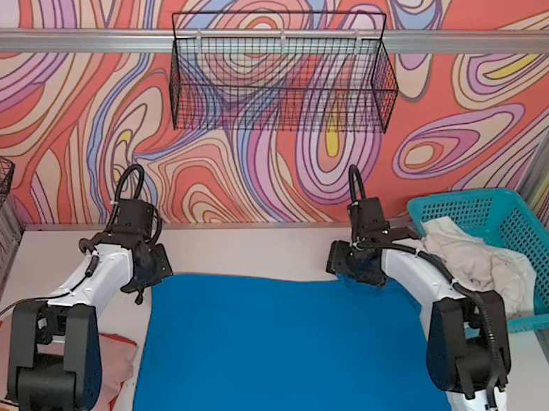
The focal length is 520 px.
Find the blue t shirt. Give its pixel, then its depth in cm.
(329, 390), 96.3 cm
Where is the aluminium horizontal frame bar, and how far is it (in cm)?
(170, 41), 89.3 cm
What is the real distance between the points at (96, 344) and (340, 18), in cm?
71.6
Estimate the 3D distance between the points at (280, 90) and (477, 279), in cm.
57.4
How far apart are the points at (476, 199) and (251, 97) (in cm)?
56.8
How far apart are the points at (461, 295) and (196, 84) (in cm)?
65.0
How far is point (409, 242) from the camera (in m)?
0.84
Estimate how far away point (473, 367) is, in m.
0.68
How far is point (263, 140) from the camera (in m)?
1.11
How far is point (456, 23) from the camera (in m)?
0.94
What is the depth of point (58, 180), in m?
1.18
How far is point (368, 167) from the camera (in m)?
1.17
